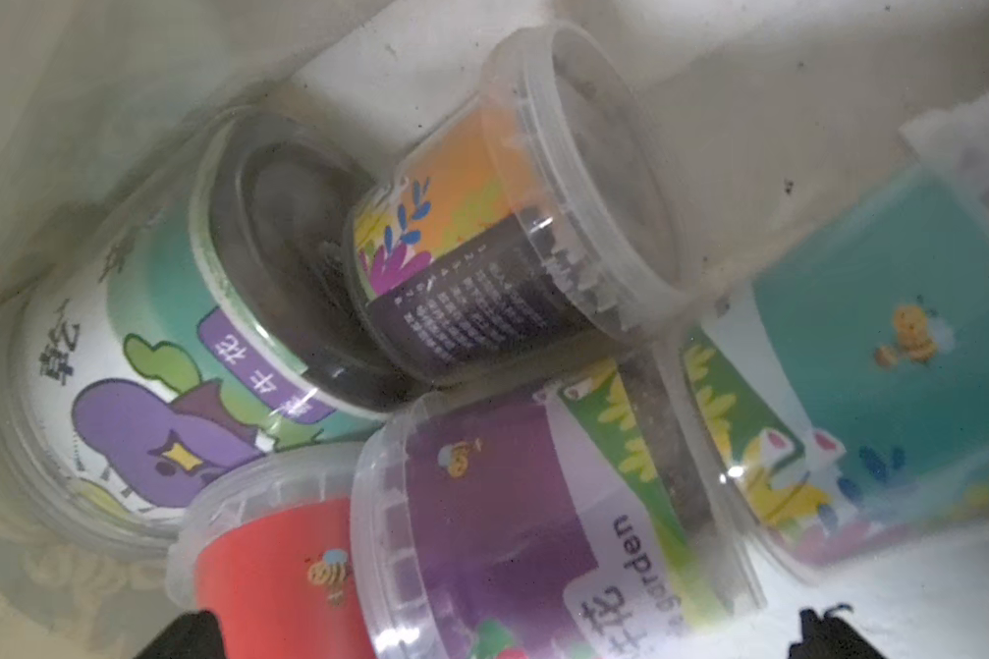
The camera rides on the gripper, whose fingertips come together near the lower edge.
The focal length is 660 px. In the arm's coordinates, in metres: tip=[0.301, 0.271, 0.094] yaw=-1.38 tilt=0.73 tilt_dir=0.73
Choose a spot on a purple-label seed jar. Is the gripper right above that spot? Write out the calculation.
Purple-label seed jar: at (518, 544)
Where the gripper would land: (551, 613)
Offset right in the image: about -0.005 m
Offset up in the image: about 0.010 m
Image right, in the arm's axes = (cos(yaw), sin(yaw)) = (cos(-1.38), sin(-1.38)) = (0.190, -0.982)
Image up, in the arm's axes = (-sin(yaw), cos(yaw)) = (0.982, 0.190)
Move = offset right * image right + offset up * image up = -0.005 * (0.190, -0.982) + 0.010 * (0.982, 0.190) = (0.009, 0.007) m
Goal = tip + move = (0.301, 0.271) + (0.009, 0.007) = (0.310, 0.278) m
Distance to move = sqrt(0.009^2 + 0.007^2) = 0.011 m
Lined up (within 0.02 m)? 0.011 < 0.02, so yes
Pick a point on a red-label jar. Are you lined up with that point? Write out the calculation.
Red-label jar: at (283, 595)
Where the gripper would land: (551, 613)
Offset right in the image: about -0.052 m
Offset up in the image: about -0.001 m
Image right, in the arm's axes = (cos(yaw), sin(yaw)) = (cos(-1.38), sin(-1.38)) = (0.190, -0.982)
Image up, in the arm's axes = (-sin(yaw), cos(yaw)) = (0.982, 0.190)
Move = offset right * image right + offset up * image up = -0.052 * (0.190, -0.982) + (-0.001) * (0.982, 0.190) = (-0.011, 0.051) m
Goal = tip + move = (0.301, 0.271) + (-0.011, 0.051) = (0.290, 0.322) m
Distance to move = sqrt((-0.011)^2 + 0.051^2) = 0.052 m
Lined up (within 0.02 m)? 0.052 >= 0.02, so no
